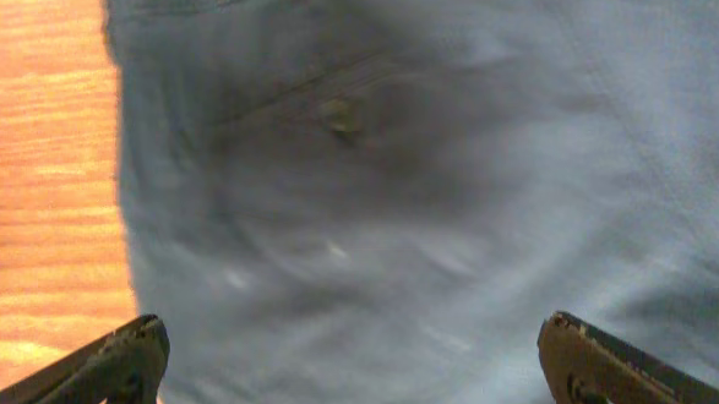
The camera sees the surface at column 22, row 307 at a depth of 0.189 m.
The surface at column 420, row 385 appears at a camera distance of 0.201 m.
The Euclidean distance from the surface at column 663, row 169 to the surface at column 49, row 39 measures 0.330 m.
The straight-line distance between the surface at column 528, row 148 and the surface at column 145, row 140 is 0.198 m.
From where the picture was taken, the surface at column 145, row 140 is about 0.198 m away.
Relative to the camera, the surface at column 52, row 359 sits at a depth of 0.189 m.
